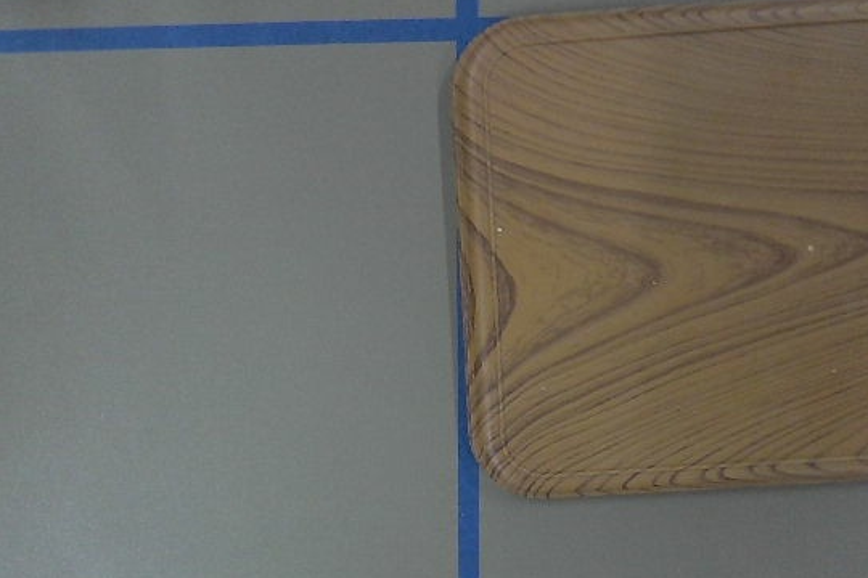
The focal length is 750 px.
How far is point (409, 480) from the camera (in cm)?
35.7
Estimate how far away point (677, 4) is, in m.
0.328
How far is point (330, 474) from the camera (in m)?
0.358
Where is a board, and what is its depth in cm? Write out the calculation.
Pixel: (679, 170)
Endpoints: (673, 7), (696, 488)
Span in pixels = sqrt((696 - 673)^2 + (488 - 7)^2) = 482 px
True span: about 21.2 cm
Distance from the camera = focal length * true span / span in pixels = 750 * 21.2 / 482 = 33.0 cm
